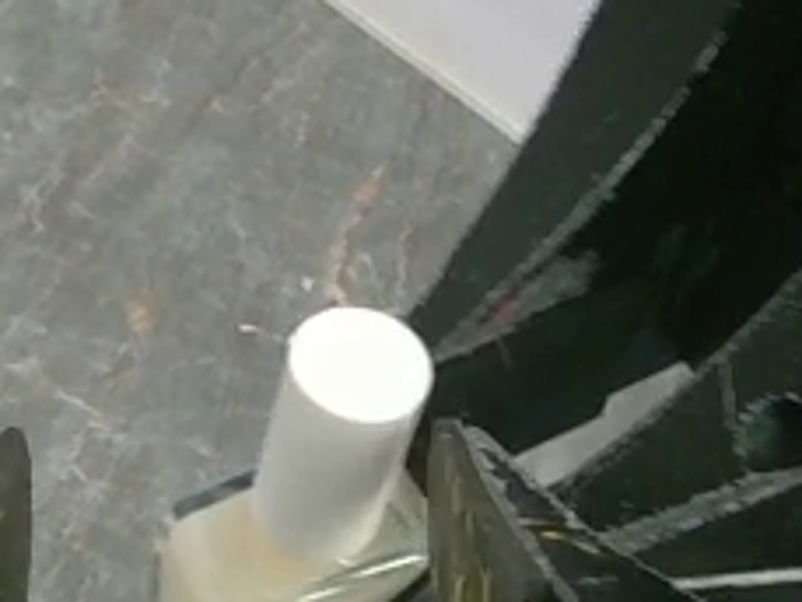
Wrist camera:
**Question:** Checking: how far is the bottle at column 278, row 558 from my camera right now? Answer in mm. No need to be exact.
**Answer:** 171

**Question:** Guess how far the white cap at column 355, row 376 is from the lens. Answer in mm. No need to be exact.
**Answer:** 149

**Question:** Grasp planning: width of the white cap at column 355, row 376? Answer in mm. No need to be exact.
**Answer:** 15

